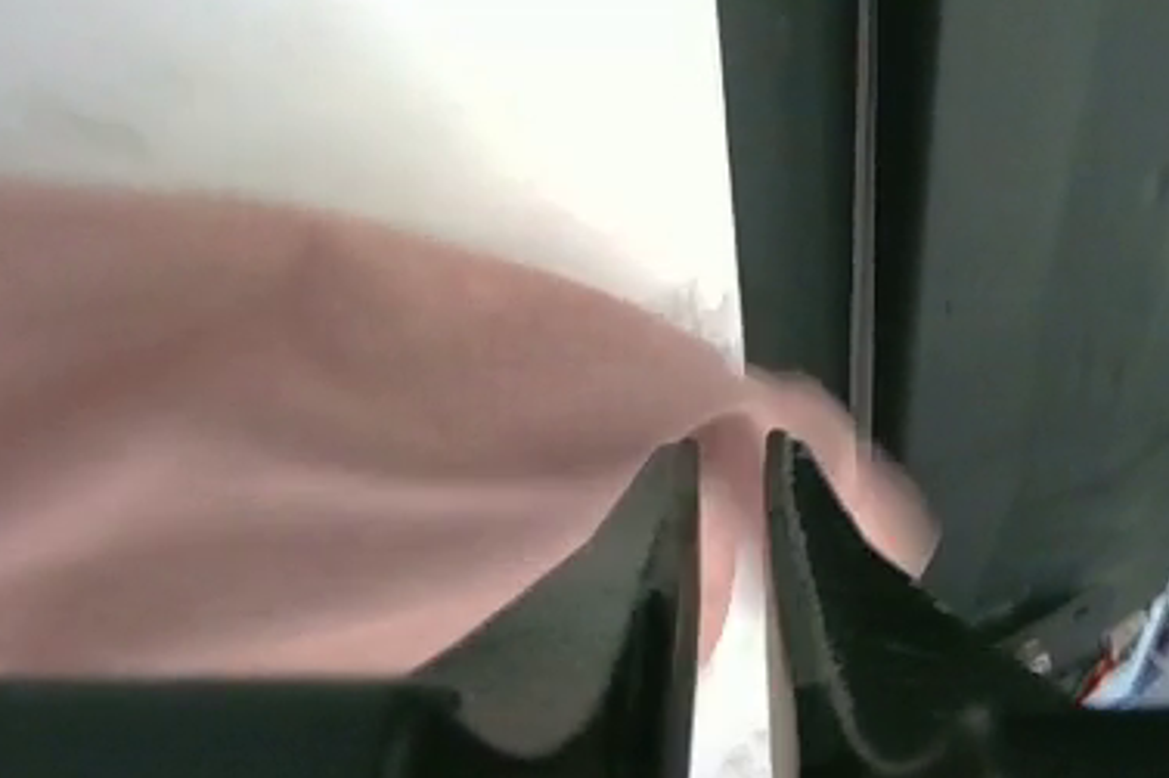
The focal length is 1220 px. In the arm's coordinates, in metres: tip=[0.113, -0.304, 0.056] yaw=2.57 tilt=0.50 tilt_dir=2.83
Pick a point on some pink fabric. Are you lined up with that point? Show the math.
Pink fabric: pixel (57, 429)
Going straight down, the gripper lands at: (574, 244)
Gap right in the image ≈ -0.073 m
Gap up in the image ≈ 0.001 m
Image right, in the arm's axes = (cos(yaw), sin(yaw)) = (cos(2.57), sin(2.57)) = (-0.841, 0.541)
Image up, in the arm's axes = (-sin(yaw), cos(yaw)) = (-0.541, -0.841)
Move = gap right × image right + gap up × image up = -0.073 × (-0.841, 0.541) + 0.001 × (-0.541, -0.841) = (0.061, -0.040) m
New position = tip + move = (0.113, -0.304) + (0.061, -0.040) = (0.174, -0.344) m
Length of the move = √(0.061² + (-0.040)²) = 0.073 m
Lined up (within 0.02 m)? 0.073 ≥ 0.02, so no
